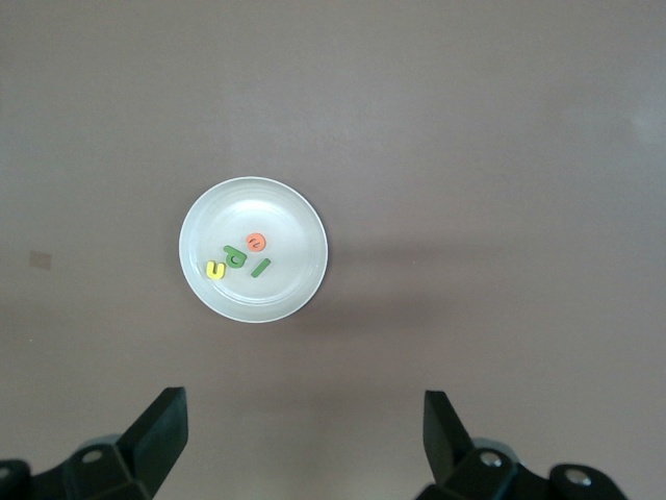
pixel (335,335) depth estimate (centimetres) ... 58.3
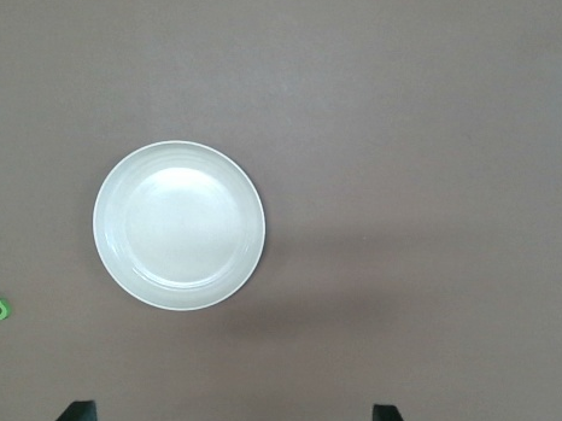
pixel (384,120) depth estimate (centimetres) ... 55.4
